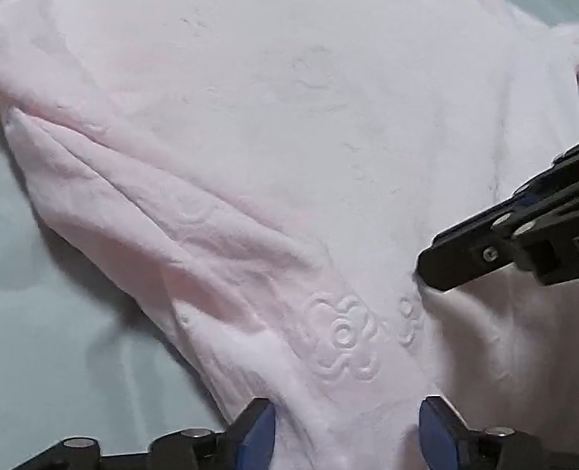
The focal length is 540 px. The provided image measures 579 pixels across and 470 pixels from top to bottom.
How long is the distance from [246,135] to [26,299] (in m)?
0.119

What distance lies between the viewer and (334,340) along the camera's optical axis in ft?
0.544

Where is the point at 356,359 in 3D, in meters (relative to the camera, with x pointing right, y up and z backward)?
(0.021, -0.039, -0.165)

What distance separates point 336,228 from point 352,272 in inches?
0.85

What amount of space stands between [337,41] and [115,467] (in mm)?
281

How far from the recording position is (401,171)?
257mm

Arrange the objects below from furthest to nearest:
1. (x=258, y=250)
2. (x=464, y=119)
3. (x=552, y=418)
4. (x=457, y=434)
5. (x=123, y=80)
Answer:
1. (x=464, y=119)
2. (x=123, y=80)
3. (x=552, y=418)
4. (x=258, y=250)
5. (x=457, y=434)

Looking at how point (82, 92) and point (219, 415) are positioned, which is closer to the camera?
point (219, 415)

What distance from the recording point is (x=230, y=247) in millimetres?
173

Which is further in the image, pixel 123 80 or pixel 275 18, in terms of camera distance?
pixel 275 18

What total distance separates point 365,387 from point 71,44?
0.722 feet

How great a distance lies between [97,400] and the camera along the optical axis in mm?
173

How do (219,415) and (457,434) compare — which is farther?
(219,415)

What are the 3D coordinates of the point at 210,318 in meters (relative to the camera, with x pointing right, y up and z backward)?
(-0.026, -0.027, -0.173)

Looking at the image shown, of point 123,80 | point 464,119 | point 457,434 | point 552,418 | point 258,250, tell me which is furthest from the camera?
point 464,119

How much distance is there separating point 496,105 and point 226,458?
298 millimetres

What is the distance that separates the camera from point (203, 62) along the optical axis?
264 millimetres

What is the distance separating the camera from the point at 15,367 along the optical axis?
0.172 metres

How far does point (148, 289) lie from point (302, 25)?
20.7cm

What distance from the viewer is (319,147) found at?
0.252 meters

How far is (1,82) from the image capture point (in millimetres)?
214

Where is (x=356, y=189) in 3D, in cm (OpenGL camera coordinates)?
(3.0, 2.1, -24.2)

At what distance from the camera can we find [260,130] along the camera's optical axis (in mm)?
248
